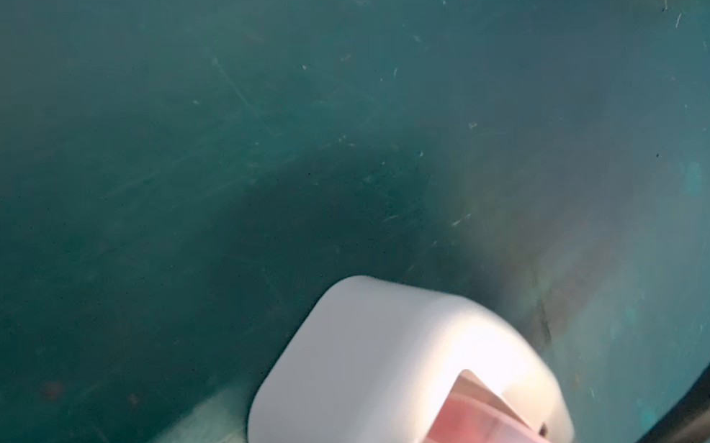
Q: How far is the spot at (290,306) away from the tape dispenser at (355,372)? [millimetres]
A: 29 mm
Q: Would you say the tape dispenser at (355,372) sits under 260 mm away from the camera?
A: Yep
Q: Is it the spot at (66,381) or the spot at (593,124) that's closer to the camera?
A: The spot at (66,381)
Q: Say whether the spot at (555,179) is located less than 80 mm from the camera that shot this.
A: Nope
